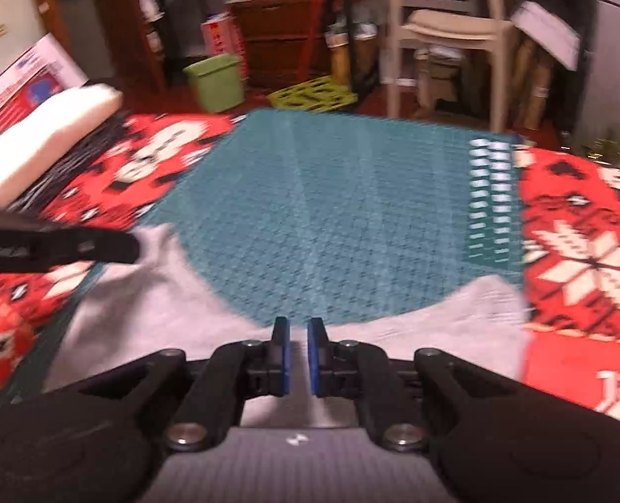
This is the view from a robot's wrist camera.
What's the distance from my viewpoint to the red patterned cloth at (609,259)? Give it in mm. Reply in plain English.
206 mm from the camera.
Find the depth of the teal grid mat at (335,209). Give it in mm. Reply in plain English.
Estimated at 274 mm.
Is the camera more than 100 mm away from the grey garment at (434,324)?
yes
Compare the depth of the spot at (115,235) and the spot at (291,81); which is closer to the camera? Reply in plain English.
The nearer one is the spot at (115,235).
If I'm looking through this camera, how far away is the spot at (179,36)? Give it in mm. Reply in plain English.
Approximately 2059 mm.
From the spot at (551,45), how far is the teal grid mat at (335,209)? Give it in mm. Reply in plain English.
Straight line: 1287 mm.
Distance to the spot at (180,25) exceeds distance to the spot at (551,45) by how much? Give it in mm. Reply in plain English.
1064 mm behind.
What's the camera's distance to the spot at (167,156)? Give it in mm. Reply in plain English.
371 mm, roughly.
